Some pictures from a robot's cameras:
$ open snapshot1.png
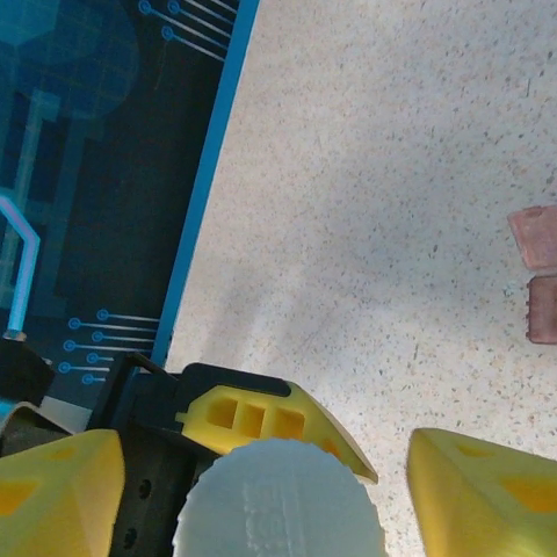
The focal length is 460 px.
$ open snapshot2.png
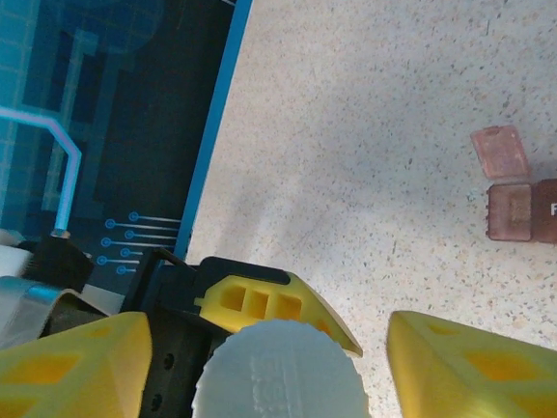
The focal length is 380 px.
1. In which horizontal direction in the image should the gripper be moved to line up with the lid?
right
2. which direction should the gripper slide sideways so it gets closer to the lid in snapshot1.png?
right
